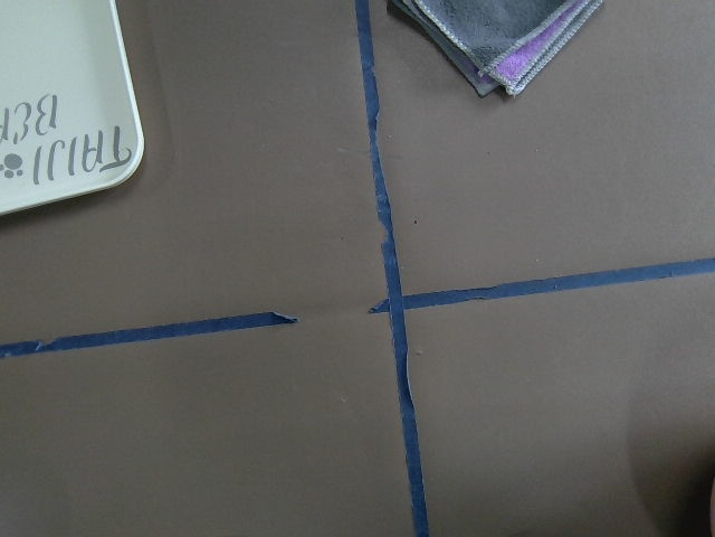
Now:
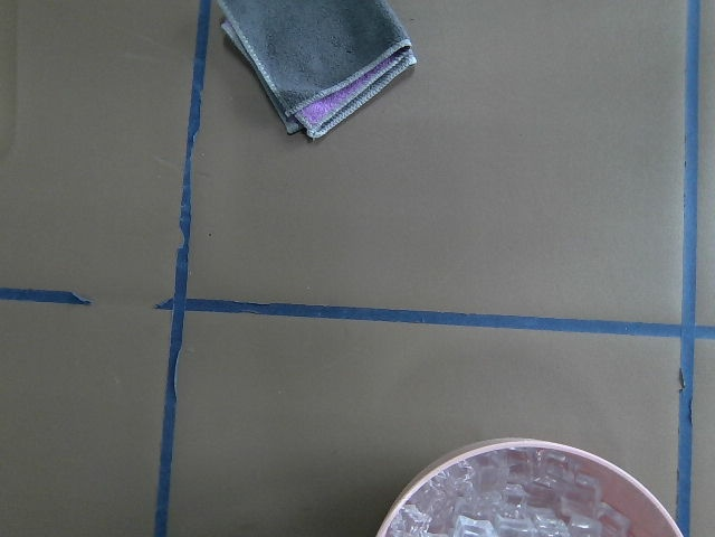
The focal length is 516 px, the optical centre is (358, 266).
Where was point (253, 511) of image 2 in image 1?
[524, 516]
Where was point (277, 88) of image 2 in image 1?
[468, 47]
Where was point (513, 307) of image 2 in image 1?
out of view
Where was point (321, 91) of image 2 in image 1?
[516, 41]
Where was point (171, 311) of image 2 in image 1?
[389, 313]
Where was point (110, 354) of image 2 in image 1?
[329, 372]
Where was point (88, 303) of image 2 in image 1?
[294, 321]
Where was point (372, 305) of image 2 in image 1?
[612, 267]
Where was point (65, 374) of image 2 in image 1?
[283, 403]
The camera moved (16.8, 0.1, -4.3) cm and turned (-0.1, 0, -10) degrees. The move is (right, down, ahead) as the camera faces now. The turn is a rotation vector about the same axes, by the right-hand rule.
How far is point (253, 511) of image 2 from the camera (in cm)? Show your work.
Match in image 1: (524, 516)
Lens distortion: small
Corrected for the turn = (524, 516) rotated by (0.1, 0, 10) degrees = (478, 540)
Shift in x = 478 − 253 = 225 px
Pixels from centre = 478 − 358 = 120 px
Depth = (focal length × move right − pixels from centre × move ahead) / shift = (516 × 16.8 − 120 × (-4.3)) / 225 = (8668.8 − (-516)) / 225 = 9184.8 / 225 = 40.8 cm
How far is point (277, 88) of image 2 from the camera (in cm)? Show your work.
Match in image 1: (468, 47)
Lens distortion: small
Corrected for the turn = (468, 47) rotated by (0.1, 0, 10) degrees = (505, 68)
Shift in x = 505 − 277 = 228 px
Pixels from centre = 505 − 358 = 147 px
Depth = (focal length × move right − pixels from centre × move ahead) / shift = (516 × 16.8 − 147 × (-4.3)) / 228 = (8668.8 − (-632.1)) / 228 = 9300.9 / 228 = 40.8 cm
